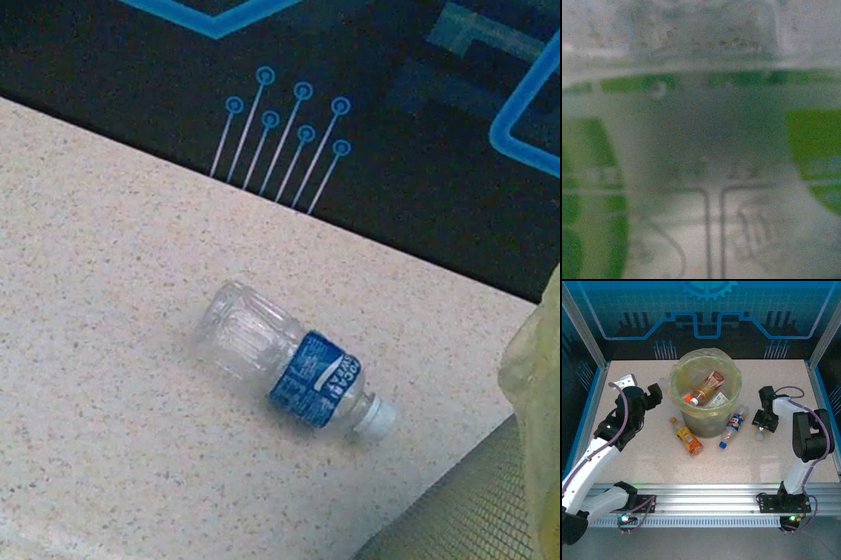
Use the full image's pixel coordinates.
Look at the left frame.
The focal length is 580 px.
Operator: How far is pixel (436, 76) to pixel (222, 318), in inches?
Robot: 10.9 in
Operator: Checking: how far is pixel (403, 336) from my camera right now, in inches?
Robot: 21.7 in
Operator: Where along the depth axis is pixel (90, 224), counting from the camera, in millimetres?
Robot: 507 mm
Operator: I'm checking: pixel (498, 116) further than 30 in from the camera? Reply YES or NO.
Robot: NO
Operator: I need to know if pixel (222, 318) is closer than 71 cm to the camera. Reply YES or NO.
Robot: YES
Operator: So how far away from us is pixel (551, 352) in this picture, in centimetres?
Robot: 19.1 cm
